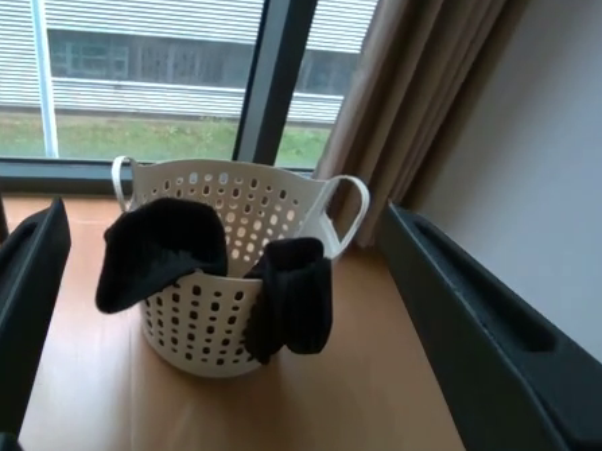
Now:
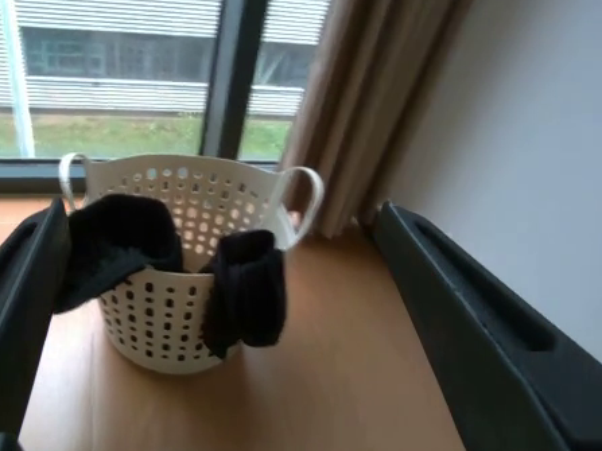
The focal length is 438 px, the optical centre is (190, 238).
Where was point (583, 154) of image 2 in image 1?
out of view
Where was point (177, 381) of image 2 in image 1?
[214, 384]
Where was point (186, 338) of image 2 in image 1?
[227, 342]
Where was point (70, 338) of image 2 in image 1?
[108, 338]
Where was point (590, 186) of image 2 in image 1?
out of view
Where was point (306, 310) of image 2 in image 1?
[340, 316]
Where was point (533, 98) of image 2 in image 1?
[584, 110]
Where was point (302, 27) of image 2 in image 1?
[341, 35]
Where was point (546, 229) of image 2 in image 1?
[593, 241]
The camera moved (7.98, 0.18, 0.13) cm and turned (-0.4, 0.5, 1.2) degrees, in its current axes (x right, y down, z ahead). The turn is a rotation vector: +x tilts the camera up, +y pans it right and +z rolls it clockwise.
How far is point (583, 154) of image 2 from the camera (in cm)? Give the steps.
Same point in image 1: out of view, so can't triangulate
Estimated depth ≈ 73.4 cm
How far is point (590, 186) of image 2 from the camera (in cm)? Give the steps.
Same point in image 1: out of view, so can't triangulate
Estimated depth ≈ 73.1 cm
